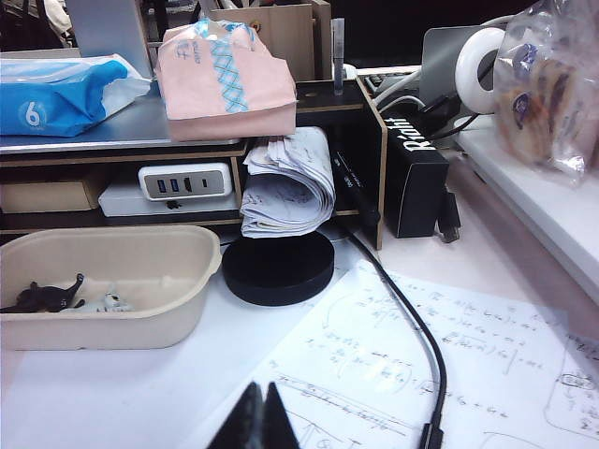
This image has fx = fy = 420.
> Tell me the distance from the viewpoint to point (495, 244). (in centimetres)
40.9 centimetres.
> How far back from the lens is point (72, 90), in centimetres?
35.4 centimetres.
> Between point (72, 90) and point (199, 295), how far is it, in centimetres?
20.3 centimetres.
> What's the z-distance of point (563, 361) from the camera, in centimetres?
28.4 centimetres.
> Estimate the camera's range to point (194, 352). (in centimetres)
30.6 centimetres.
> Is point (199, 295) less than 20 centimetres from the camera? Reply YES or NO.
NO.
